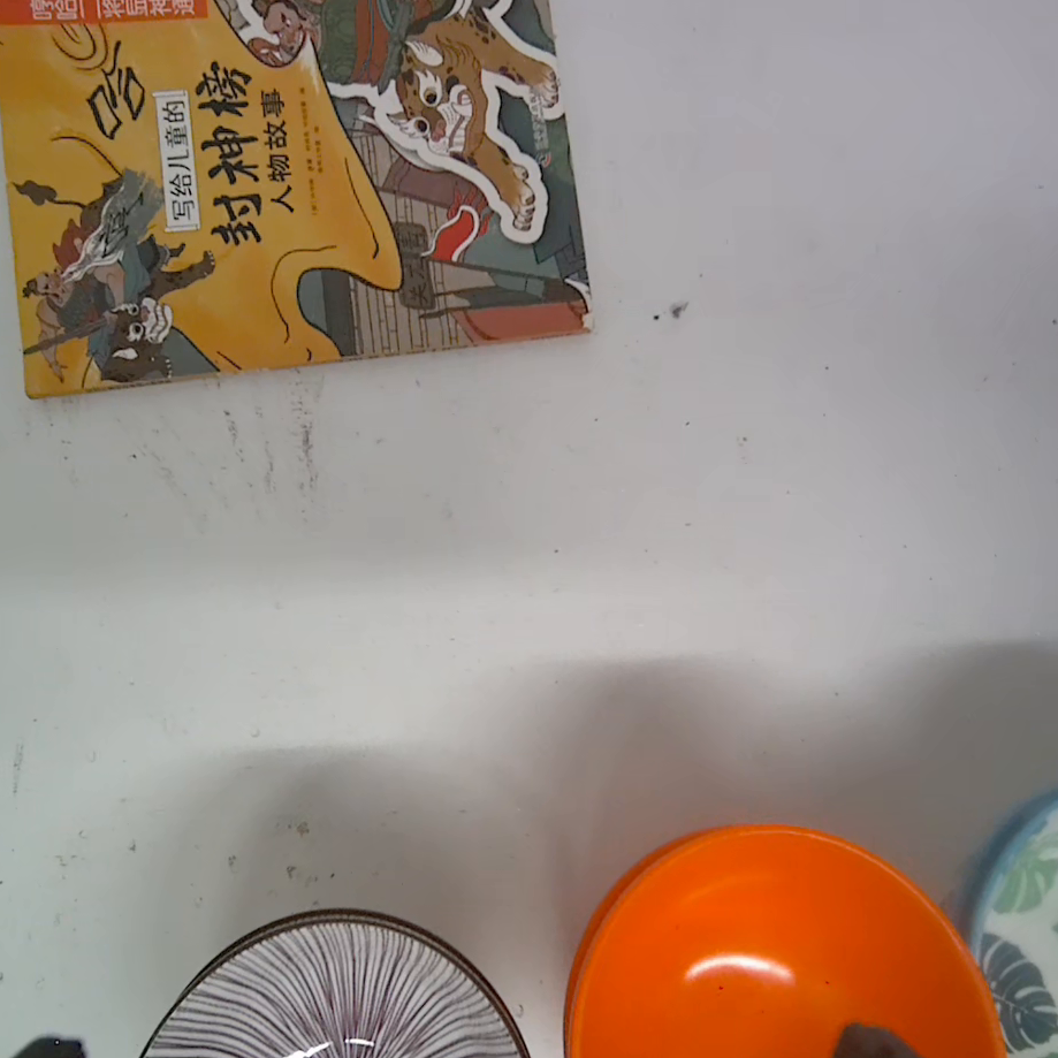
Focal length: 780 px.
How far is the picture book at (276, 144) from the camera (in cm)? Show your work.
Physical span ≈ 22.9 cm
Edges: (6, 177), (563, 111)
Span in the image = √((563 - 6)² + (177 - 111)²) = 561 px
Distance from the camera = focal length × physical span / span in the image = 780 × 22.9 / 561 = 31.8 cm
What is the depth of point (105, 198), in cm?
31.6
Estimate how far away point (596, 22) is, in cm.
34.4
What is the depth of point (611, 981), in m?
0.235
